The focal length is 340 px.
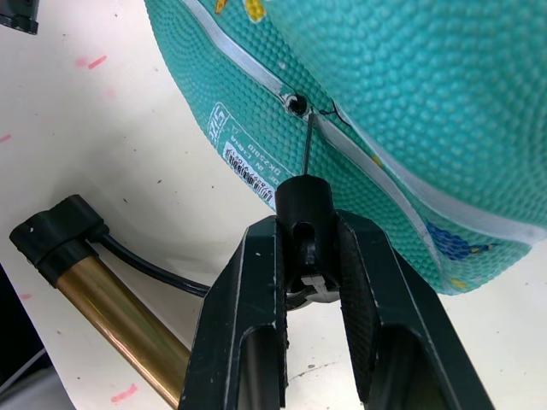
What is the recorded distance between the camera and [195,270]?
216 mm

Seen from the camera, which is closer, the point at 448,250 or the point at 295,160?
the point at 448,250

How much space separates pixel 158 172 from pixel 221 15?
125mm

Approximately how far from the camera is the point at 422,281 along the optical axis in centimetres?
6.8

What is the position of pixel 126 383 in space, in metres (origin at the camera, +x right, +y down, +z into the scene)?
(-0.101, 0.125, 0.226)

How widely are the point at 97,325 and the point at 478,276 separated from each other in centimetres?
19.4

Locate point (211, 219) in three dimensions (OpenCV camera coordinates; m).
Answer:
(-0.040, 0.012, 0.215)

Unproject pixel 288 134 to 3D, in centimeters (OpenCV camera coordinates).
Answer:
(0.5, -2.3, 11.7)

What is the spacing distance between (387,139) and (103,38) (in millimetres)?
224

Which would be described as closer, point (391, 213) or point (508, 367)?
point (391, 213)

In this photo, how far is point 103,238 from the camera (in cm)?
20.8

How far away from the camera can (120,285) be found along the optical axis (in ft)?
0.66

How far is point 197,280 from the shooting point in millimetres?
215

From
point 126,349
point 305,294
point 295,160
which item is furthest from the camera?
point 126,349

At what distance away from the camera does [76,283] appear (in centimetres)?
19.1

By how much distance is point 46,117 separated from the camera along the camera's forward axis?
0.744ft

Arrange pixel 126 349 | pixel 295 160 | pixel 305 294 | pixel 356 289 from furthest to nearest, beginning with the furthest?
pixel 126 349
pixel 295 160
pixel 305 294
pixel 356 289

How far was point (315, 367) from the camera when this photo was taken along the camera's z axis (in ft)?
0.67

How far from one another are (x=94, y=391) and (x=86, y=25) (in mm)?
249

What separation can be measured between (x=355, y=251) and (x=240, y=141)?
70 millimetres

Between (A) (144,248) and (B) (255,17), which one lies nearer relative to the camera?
(B) (255,17)

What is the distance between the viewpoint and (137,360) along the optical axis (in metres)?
0.19

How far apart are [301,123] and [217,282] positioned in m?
0.07
